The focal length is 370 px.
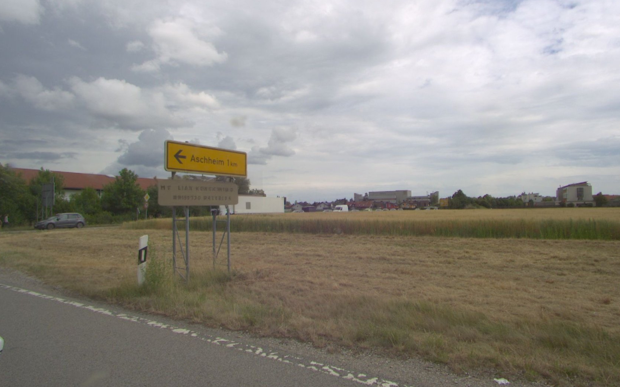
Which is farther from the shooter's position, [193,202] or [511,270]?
[511,270]

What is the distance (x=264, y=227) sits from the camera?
24.8m

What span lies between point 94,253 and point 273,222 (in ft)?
40.1

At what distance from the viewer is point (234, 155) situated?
871cm

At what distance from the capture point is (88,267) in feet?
33.6

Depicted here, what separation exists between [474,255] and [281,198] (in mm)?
59478

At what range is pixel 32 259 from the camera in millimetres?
11796

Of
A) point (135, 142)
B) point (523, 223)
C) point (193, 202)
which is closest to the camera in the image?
point (135, 142)

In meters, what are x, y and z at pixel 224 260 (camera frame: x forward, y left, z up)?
(11.76, 2.73, -2.04)

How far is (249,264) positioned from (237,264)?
393 mm

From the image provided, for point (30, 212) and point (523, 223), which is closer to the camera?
point (523, 223)

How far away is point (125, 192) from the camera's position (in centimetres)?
5674

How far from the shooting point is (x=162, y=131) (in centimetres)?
746

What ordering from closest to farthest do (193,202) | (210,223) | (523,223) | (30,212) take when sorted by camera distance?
(193,202)
(523,223)
(210,223)
(30,212)

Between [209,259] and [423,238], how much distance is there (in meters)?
10.4

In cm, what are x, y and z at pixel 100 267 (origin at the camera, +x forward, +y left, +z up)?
(1024, 570, -195)

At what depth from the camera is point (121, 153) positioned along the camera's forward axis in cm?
721

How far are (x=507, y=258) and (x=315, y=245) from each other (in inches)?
282

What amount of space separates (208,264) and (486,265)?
7.98 m

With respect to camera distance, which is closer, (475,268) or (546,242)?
(475,268)

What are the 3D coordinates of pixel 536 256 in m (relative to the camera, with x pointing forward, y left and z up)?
(10.64, -6.80, -1.83)

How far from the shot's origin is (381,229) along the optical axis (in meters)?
21.0

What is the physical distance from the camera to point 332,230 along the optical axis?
22514mm
